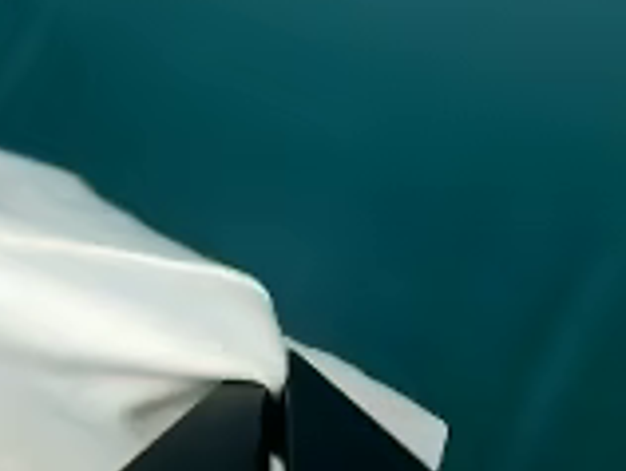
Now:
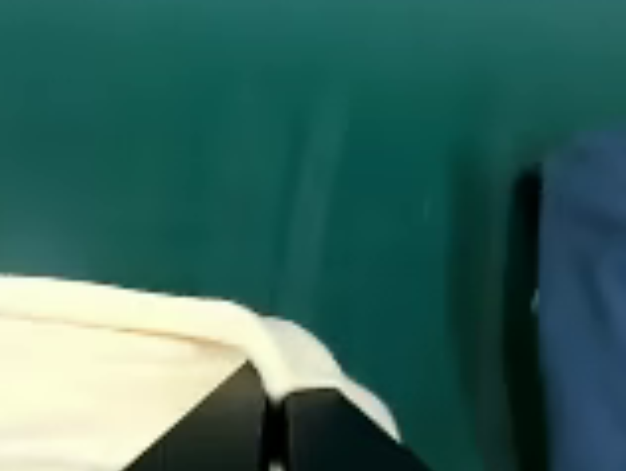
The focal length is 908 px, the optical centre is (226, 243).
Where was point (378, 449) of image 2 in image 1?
on the gripper
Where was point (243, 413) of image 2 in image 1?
on the gripper
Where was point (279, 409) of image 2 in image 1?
on the gripper
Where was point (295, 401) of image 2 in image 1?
on the gripper
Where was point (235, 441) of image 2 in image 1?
on the gripper
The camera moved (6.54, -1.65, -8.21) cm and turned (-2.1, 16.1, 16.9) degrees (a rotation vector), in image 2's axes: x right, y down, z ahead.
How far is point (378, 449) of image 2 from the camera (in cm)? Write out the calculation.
Same point in image 1: it moves with the camera, so can't triangulate
Depth by eye ≈ 12.2 cm
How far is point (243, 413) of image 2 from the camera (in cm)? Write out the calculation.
Same point in image 1: it moves with the camera, so can't triangulate
Depth by eye ≈ 13.6 cm
